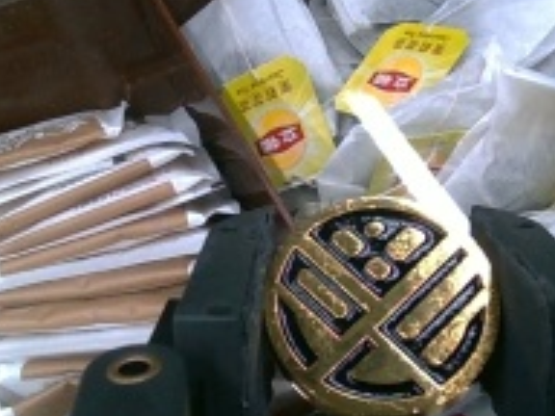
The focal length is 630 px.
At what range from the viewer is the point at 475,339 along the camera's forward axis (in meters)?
0.09

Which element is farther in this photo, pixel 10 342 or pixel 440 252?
pixel 10 342

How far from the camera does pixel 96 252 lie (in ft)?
0.47

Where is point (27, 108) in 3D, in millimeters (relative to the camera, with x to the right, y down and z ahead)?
(-72, -29, 187)

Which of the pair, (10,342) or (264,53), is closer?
(10,342)

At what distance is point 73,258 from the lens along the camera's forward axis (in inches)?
5.60

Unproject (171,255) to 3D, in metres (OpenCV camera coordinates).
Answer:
(-0.023, 0.010, 0.138)

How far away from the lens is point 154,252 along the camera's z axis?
0.458ft

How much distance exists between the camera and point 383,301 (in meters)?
0.09

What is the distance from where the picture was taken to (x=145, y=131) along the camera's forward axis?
0.540ft

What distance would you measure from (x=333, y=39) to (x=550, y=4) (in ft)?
0.19

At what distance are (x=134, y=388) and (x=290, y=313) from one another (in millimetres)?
29

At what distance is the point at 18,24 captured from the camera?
16.8 cm

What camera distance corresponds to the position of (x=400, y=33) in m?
0.17

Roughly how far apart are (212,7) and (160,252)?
0.08m

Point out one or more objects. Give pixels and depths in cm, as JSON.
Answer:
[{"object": "round gold-and-black medallion", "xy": [380, 304], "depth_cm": 8.9}, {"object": "tea bags", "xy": [513, 96], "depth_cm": 14.1}]

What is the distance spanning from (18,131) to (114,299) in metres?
0.07

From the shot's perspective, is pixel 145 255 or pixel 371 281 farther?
pixel 145 255
